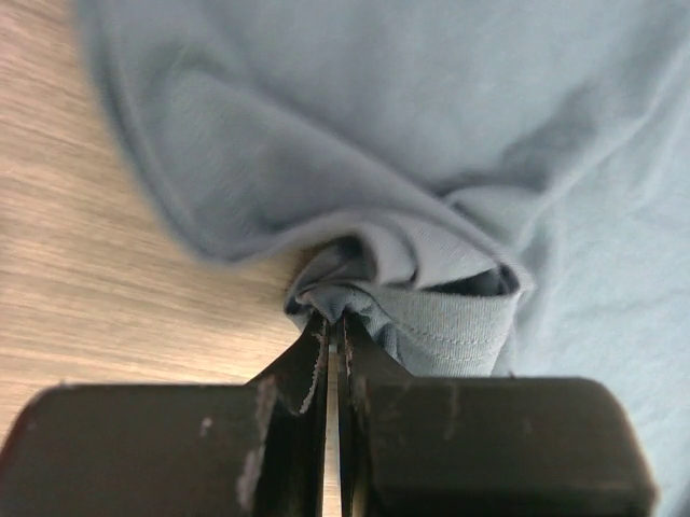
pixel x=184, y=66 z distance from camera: 4.5 in
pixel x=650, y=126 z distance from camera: 6.6 in
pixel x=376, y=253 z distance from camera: 5.4 in
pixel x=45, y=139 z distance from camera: 4.3 in
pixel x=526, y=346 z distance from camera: 7.6 in
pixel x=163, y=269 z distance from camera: 5.2 in
